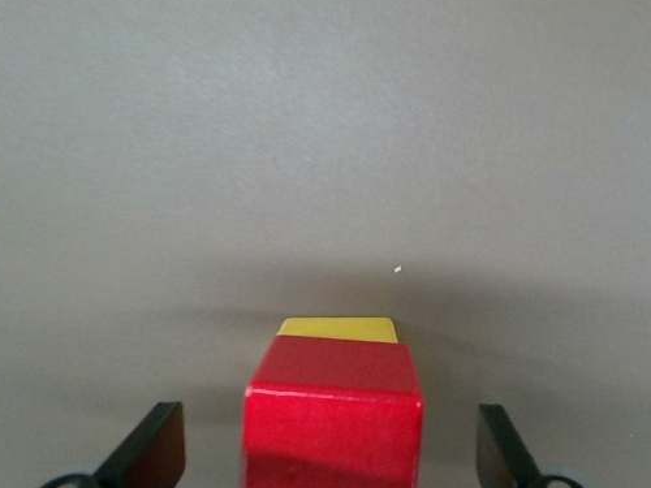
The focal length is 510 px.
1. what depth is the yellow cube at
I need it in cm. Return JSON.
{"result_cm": 21.5}
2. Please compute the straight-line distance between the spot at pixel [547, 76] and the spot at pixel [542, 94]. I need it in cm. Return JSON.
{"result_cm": 0.8}
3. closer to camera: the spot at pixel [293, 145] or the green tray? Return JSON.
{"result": null}
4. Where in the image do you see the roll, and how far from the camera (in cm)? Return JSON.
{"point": null, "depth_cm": null}
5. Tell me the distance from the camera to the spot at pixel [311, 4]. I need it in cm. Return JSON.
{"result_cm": 22.2}
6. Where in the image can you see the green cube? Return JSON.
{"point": null}
